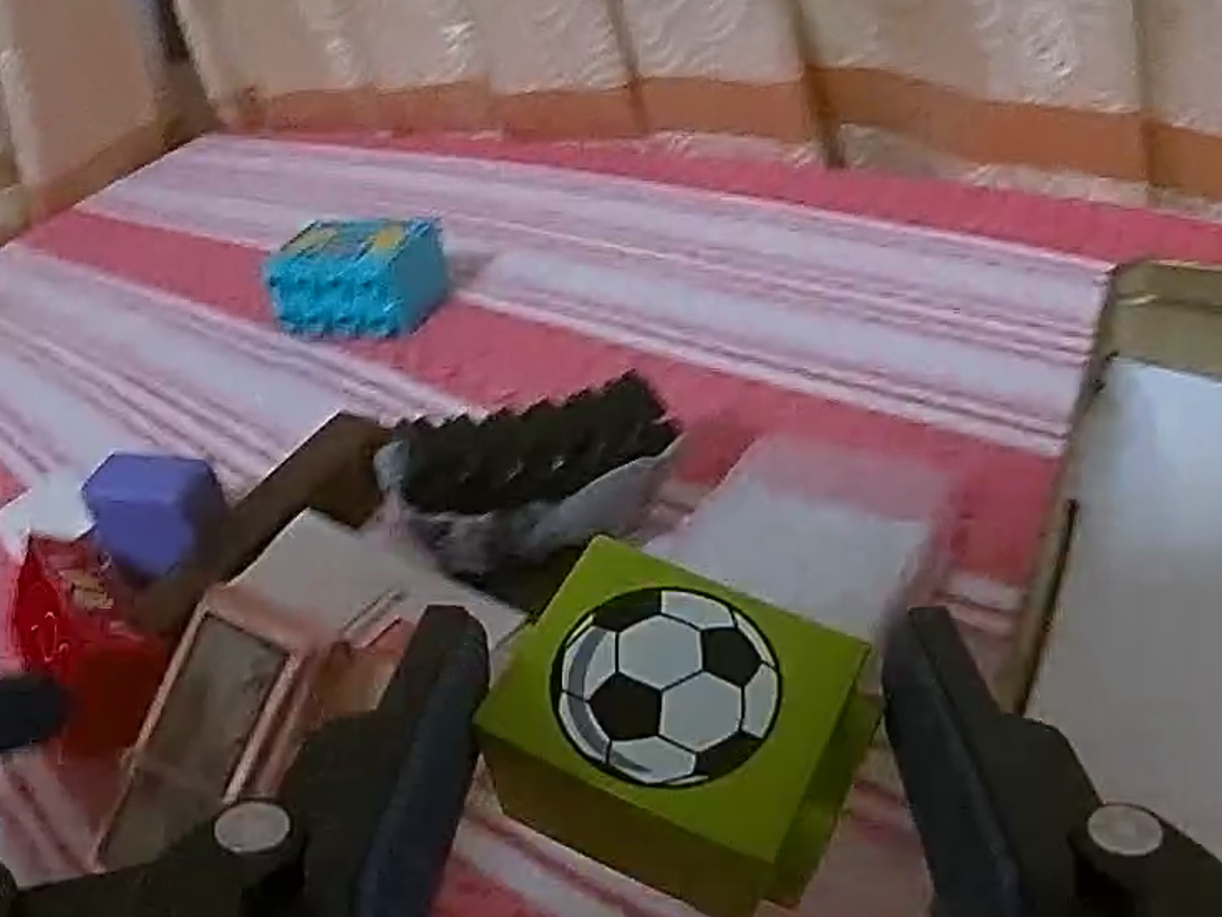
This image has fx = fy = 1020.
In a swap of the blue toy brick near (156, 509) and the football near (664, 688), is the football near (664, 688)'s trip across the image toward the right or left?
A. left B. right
A.
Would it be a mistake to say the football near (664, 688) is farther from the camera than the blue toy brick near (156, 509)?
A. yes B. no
A.
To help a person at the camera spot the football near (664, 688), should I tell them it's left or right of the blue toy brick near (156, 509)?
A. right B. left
A.
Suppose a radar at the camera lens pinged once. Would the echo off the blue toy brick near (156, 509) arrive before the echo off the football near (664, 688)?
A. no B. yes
A.
